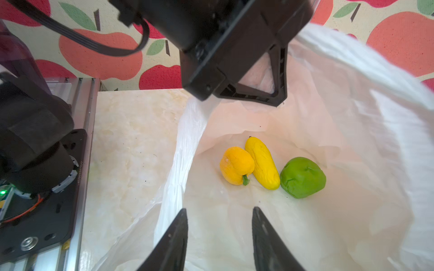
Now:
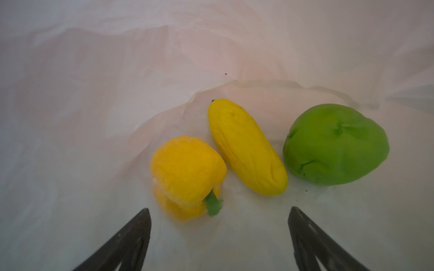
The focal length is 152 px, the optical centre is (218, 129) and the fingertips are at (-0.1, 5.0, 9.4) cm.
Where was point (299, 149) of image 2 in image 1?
[288, 172]
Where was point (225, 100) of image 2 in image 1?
[257, 138]
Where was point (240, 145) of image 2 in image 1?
[262, 161]
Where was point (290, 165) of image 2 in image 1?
[282, 181]
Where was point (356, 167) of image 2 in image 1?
[310, 186]
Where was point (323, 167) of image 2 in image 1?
[296, 182]
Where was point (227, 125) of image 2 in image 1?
[257, 150]
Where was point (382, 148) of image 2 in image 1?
[322, 182]
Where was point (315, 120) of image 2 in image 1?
[297, 161]
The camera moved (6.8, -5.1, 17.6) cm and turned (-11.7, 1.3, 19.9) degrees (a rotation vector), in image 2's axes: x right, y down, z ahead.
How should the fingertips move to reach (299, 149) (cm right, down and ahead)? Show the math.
Match in image 1: (288, 172)
Lens distortion: small, but non-square pixels can throw off triangulation
Depth by eye ~ 14.2 cm
Right of the camera = (x - centre x) * depth / focal length = (299 - 218) * 14.2 / 152 = 7.6 cm
Down from the camera = (y - centre y) * depth / focal length = (149 - 129) * 14.2 / 152 = 1.9 cm
From the fingertips = (right, down, depth) - fingertips = (7.6, 1.9, 14.2) - (-0.1, 5.0, 9.4) = (7.7, -3.1, 4.8) cm
Between the fingers? no
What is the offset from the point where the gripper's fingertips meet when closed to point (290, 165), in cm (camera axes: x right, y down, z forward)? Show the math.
Match in image 1: (282, 181)
Lens distortion: small, but non-square pixels can throw off triangulation
Depth by eye ~ 16.4 cm
Right of the camera ~ 7.7 cm
Down from the camera ~ 3.7 cm
From the fingertips = (right, down, depth) - fingertips = (7.7, 3.7, 16.4) - (-0.1, 5.0, 9.4) = (7.8, -1.3, 7.0) cm
Between the fingers? no
